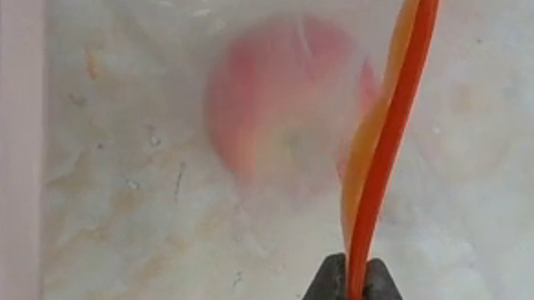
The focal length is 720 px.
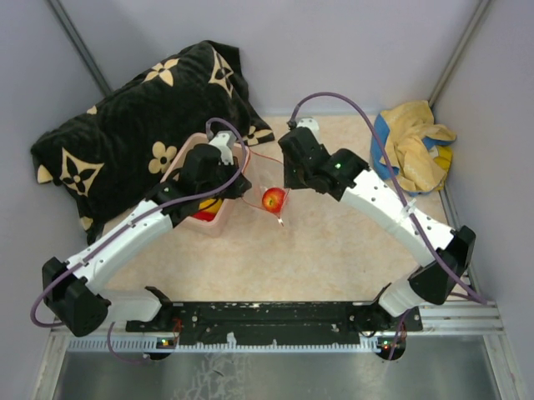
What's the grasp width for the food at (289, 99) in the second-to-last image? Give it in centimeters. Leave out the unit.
7.8

